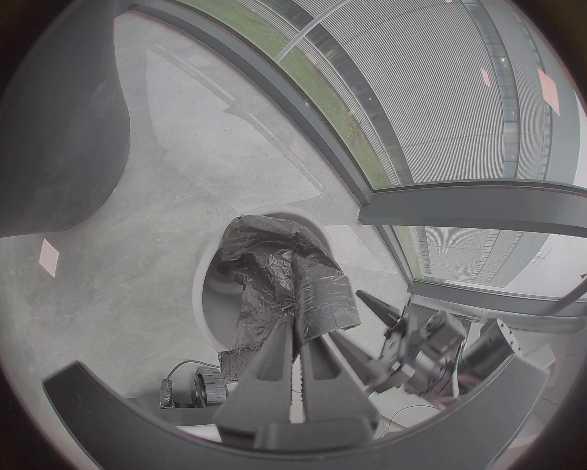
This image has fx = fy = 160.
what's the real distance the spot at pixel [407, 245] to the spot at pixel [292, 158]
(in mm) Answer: 1065
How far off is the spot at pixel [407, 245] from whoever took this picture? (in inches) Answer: 40.4
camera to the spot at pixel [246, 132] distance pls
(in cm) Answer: 38.2
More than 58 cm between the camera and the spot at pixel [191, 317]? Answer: No
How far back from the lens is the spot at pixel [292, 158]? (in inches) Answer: 18.9
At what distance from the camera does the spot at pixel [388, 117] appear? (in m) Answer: 0.392
